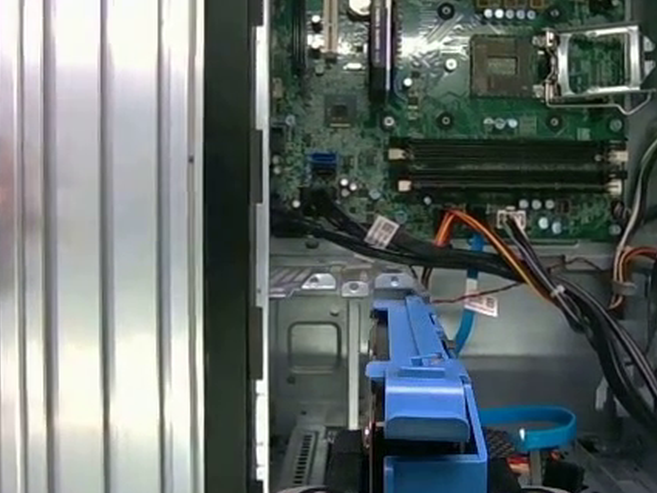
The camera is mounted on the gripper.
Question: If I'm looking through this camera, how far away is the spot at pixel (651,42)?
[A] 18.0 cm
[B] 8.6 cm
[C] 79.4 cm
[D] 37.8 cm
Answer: D

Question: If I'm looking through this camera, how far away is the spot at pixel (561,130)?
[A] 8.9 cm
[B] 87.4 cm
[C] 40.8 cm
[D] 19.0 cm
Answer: C

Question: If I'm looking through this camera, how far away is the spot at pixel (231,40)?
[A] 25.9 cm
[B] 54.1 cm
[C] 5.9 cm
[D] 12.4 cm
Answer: A

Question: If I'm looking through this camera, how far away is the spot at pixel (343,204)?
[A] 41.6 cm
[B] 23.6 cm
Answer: A

